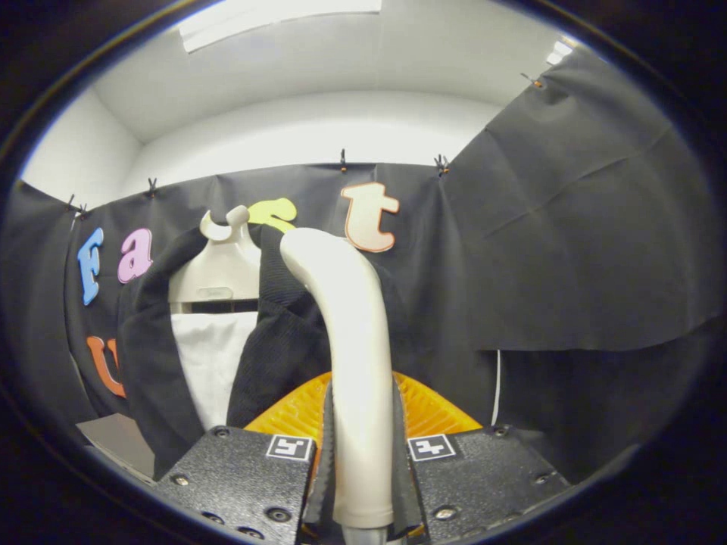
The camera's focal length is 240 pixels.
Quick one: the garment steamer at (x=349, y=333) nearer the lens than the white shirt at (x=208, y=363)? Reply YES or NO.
YES
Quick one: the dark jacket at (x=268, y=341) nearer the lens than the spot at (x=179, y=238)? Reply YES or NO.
YES
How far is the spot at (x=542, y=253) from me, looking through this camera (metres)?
0.446
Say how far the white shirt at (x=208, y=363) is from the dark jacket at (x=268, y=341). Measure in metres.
0.087
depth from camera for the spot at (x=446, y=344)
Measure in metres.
0.746
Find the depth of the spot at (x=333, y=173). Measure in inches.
33.0
